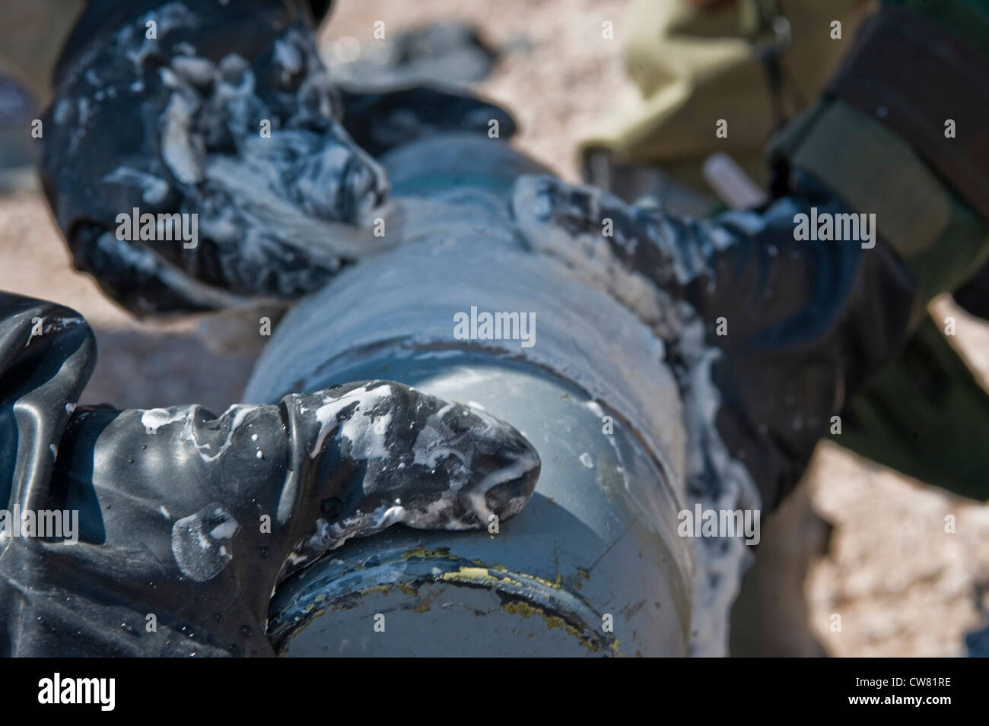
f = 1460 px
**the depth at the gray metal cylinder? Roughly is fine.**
56 cm

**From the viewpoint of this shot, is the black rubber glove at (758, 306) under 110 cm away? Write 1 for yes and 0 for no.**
1

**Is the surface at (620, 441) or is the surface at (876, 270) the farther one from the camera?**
the surface at (876, 270)

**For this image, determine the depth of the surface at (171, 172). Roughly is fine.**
61 cm

